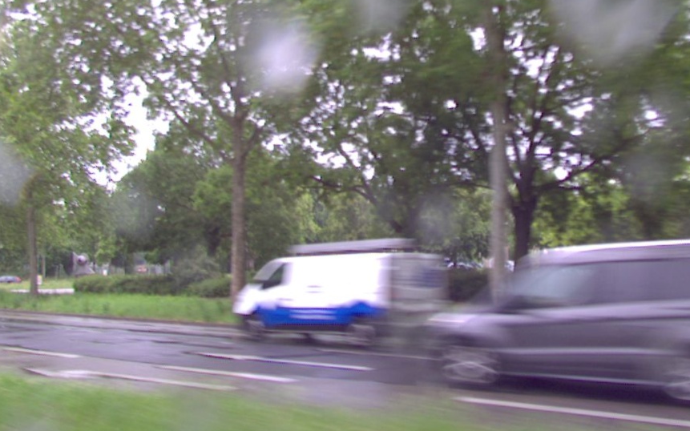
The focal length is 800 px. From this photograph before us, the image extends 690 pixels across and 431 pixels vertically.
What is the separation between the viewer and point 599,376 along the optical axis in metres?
8.86

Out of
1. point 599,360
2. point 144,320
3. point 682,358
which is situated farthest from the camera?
point 144,320

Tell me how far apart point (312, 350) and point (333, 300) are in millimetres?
1133

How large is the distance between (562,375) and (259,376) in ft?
15.5

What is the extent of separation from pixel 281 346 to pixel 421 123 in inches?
568

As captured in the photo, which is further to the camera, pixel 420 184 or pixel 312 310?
pixel 420 184

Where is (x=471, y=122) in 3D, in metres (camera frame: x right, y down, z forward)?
(4.42, -3.10, 27.57)

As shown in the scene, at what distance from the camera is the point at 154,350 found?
16891mm

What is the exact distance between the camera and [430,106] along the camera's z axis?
1033 inches

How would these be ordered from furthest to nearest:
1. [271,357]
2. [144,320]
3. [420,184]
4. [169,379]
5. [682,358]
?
[420,184] > [144,320] > [271,357] > [169,379] > [682,358]

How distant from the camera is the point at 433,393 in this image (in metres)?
14.9

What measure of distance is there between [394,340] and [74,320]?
20478mm

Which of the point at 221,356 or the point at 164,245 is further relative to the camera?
the point at 164,245

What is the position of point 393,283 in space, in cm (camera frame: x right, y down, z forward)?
(100, 131, 1566)

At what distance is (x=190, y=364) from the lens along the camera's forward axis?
1410cm

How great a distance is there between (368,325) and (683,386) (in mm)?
8549

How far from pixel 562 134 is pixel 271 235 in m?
23.9

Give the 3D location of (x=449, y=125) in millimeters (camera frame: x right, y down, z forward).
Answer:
(3523, -2874, 26379)

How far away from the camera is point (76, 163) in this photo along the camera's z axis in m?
42.9

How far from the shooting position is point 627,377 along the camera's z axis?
859cm

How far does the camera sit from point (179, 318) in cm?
2796

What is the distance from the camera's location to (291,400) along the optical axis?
57.3 ft

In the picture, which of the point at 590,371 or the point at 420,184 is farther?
the point at 420,184
